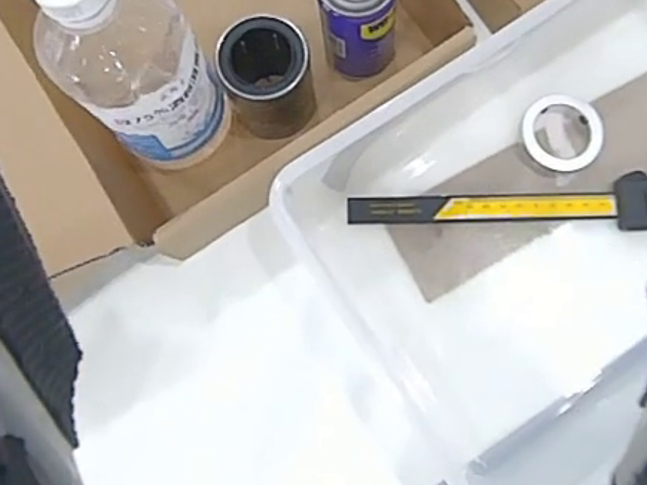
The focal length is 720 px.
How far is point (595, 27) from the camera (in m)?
0.46
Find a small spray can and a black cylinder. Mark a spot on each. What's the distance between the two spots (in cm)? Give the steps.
Small spray can: pixel (359, 26), depth ~ 37.6 cm
Black cylinder: pixel (268, 70), depth ~ 41.0 cm
Offset in the image plane ~ 5.6 cm
Depth offset = 41.0 - 37.6 = 3.4 cm
Distance = sqrt(offset in the image plane**2 + depth offset**2) = sqrt(5.6**2 + 3.4**2) = 6.6 cm
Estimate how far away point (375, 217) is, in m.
0.42
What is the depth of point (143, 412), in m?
0.40
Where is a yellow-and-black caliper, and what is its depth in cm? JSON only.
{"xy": [507, 209], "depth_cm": 42.3}
